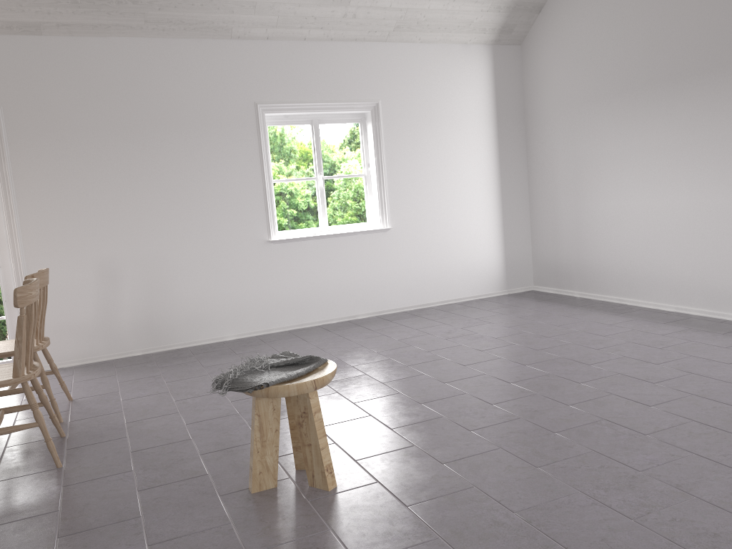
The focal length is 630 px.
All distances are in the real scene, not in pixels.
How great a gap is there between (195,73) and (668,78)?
155 inches

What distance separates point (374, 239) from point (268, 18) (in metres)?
2.22

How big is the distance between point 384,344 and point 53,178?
296cm

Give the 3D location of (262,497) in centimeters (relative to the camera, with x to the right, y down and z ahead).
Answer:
(-42, 90, 256)

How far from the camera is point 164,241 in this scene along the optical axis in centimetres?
544

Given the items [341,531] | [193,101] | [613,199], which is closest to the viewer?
[341,531]

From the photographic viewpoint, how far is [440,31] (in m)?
6.21

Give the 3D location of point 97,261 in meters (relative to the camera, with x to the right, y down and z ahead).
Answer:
(-2.22, -0.10, 5.25)

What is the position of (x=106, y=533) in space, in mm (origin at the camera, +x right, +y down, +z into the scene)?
(-975, 972, 2378)

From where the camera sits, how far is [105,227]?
5251 millimetres

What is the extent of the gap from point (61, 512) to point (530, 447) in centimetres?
200

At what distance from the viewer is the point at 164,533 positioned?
2.34m

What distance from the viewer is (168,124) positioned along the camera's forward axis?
539 cm

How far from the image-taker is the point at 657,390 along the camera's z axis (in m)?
3.43

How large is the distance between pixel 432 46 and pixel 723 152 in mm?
2895

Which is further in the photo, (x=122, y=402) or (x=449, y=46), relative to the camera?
(x=449, y=46)

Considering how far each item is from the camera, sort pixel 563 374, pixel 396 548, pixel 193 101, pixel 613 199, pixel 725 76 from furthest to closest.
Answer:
pixel 613 199
pixel 193 101
pixel 725 76
pixel 563 374
pixel 396 548

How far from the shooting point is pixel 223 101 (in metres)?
5.55

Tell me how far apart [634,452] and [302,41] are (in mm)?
4574

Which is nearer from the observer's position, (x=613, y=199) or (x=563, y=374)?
(x=563, y=374)

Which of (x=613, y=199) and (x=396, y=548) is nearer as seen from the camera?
(x=396, y=548)

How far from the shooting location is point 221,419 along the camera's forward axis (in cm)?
356

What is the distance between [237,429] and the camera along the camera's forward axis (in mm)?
3376
